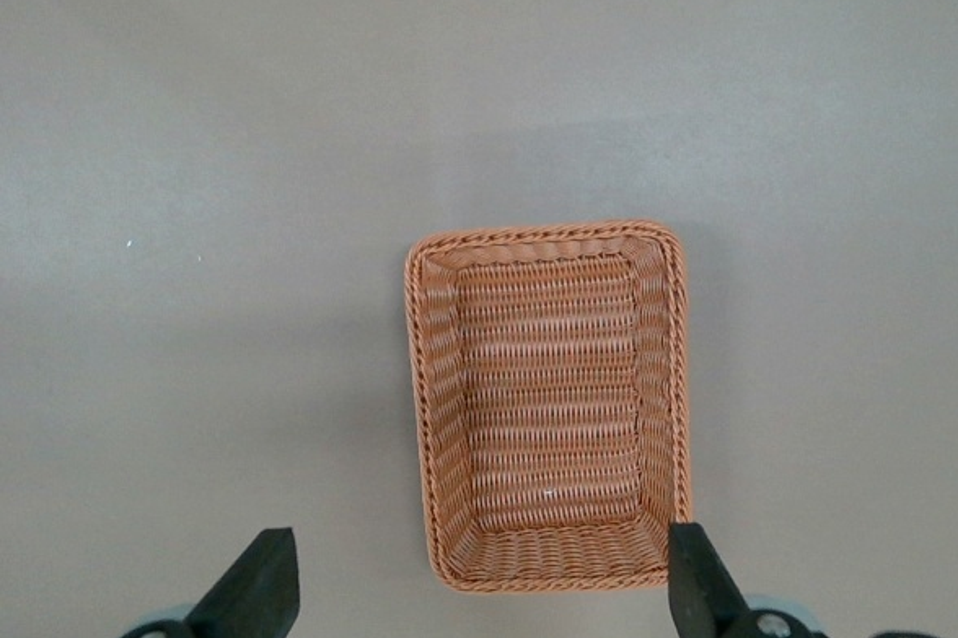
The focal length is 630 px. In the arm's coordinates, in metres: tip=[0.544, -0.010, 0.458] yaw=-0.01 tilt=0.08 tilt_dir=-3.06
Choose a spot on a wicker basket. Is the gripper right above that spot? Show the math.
Wicker basket: pixel (548, 327)
Spot straight below the gripper: (548, 312)
Error right in the image ≈ -0.001 m
Error up in the image ≈ -0.015 m
Image right, in the arm's axes = (cos(yaw), sin(yaw)) = (cos(-0.01), sin(-0.01)) = (1.000, -0.010)
Image up, in the arm's axes = (-sin(yaw), cos(yaw)) = (0.010, 1.000)
Move = error right · image right + error up · image up = -0.001 · (1.000, -0.010) + (-0.015) · (0.010, 1.000) = (-0.001, -0.015) m
Target = tip + move = (0.544, -0.010) + (-0.001, -0.015) = (0.543, -0.025) m
Distance to move = √((-0.001)² + (-0.015)²) = 0.015 m
Lined up (within 0.02 m)? 0.015 < 0.02, so yes
